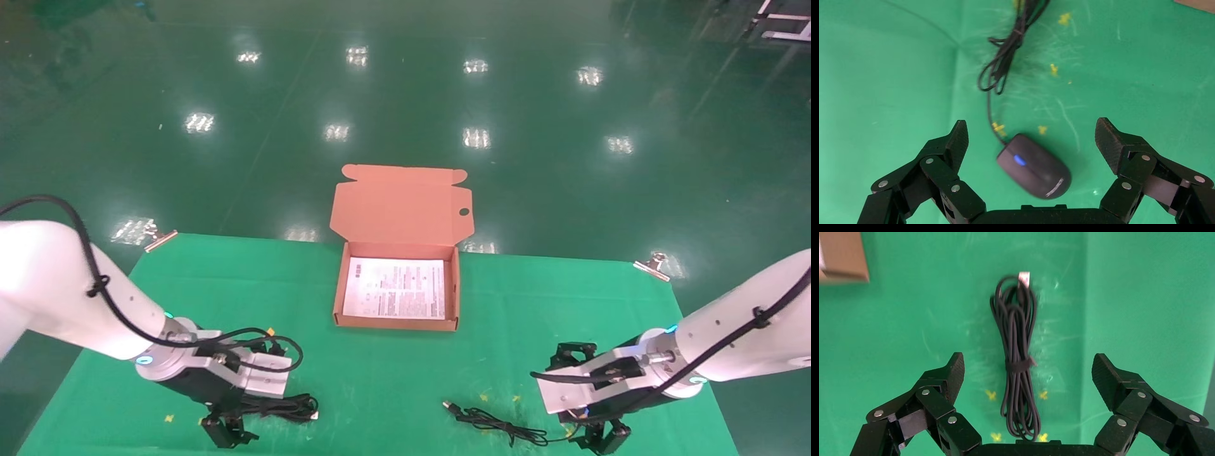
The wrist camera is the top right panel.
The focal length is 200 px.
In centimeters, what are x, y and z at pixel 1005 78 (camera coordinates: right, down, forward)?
(-1.5, -4.1, 23.4)

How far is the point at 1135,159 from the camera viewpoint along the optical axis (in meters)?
0.098

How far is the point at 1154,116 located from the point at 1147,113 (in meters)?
0.012

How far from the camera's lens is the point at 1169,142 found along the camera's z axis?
0.298m

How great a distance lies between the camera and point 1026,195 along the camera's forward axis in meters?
0.282

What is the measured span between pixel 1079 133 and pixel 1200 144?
0.202 metres

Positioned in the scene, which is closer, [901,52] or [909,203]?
[909,203]

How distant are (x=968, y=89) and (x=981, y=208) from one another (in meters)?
0.179

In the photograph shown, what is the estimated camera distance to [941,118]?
9.35 inches

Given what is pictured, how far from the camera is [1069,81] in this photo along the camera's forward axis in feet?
0.819

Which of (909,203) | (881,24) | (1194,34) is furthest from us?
(1194,34)

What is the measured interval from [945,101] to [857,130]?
103 millimetres

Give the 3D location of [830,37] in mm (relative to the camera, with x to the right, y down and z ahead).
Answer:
(-186, -76, 200)

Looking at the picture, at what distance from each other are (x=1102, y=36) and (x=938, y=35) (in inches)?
7.39

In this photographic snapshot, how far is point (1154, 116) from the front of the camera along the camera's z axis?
282mm

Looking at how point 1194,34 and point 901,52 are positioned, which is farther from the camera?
point 1194,34

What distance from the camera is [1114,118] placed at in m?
0.273

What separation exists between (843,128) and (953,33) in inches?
6.35

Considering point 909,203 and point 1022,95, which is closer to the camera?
point 909,203

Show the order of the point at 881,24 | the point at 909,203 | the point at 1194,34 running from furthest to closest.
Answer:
1. the point at 1194,34
2. the point at 881,24
3. the point at 909,203

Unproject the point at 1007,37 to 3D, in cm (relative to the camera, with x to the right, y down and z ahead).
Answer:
(-1.2, -8.4, 22.2)

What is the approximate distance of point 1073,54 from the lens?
242 mm

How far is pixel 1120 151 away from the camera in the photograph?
0.113 metres
